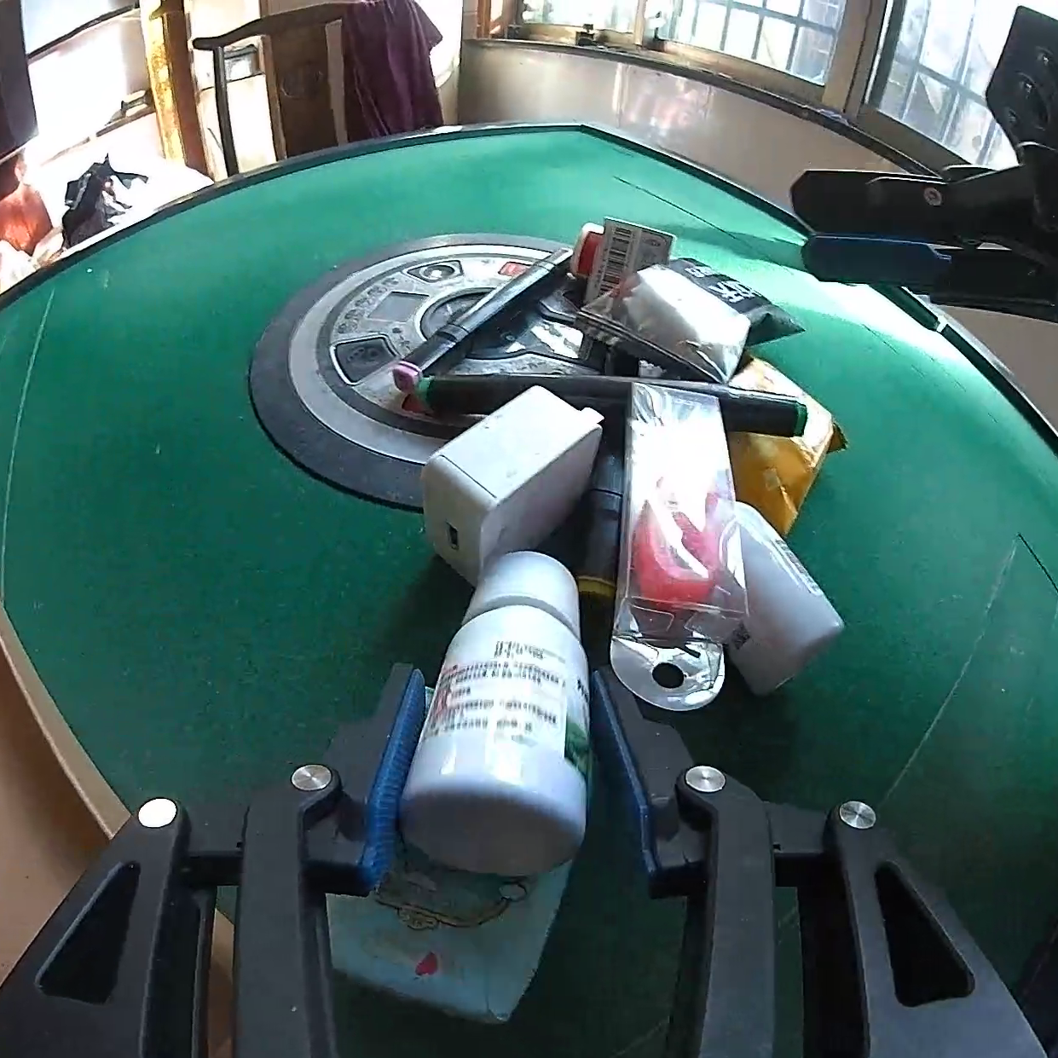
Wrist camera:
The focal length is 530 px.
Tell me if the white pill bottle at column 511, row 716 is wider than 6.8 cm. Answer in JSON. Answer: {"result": false}
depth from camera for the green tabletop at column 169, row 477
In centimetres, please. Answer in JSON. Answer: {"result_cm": 18}
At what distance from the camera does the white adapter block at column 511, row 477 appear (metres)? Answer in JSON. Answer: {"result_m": 0.13}
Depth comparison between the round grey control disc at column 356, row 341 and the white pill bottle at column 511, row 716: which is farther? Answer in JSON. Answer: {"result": "round grey control disc"}
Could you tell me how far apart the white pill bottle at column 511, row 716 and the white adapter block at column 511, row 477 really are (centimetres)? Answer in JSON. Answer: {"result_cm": 6}
